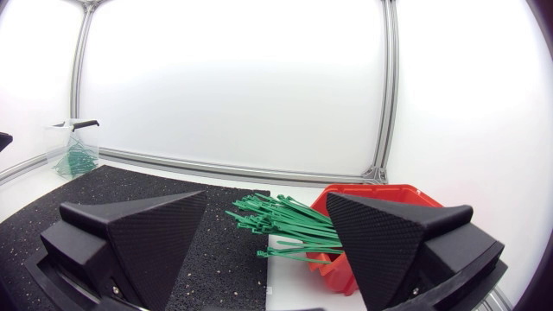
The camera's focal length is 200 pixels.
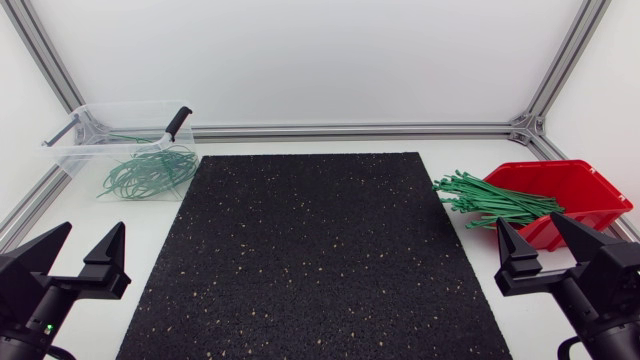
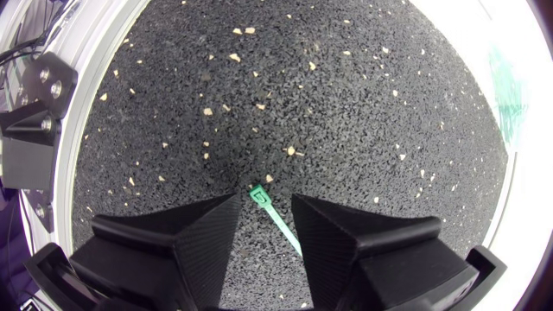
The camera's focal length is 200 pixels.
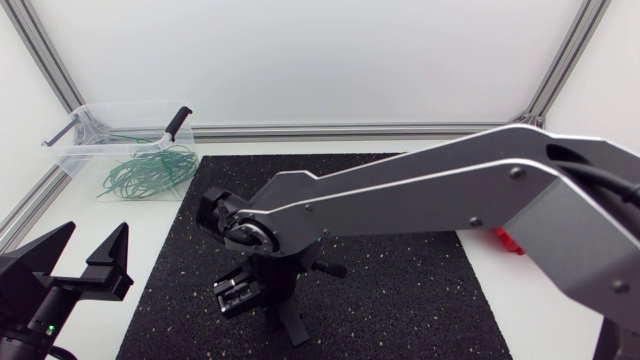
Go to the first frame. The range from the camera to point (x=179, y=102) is 60.7 centimetres.
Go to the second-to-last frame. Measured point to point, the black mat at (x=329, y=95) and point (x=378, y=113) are 4.0 centimetres apart.
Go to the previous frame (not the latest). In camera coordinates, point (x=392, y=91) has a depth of 12.5 centimetres.
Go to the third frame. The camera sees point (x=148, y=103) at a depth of 11.4 centimetres.
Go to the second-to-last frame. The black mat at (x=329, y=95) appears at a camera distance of 12.2 centimetres.
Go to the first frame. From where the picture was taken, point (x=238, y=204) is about 27.6 centimetres away.
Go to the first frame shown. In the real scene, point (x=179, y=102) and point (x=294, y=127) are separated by 39.3 centimetres, point to point.
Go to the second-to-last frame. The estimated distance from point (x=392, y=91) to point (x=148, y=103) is 17.8 centimetres.
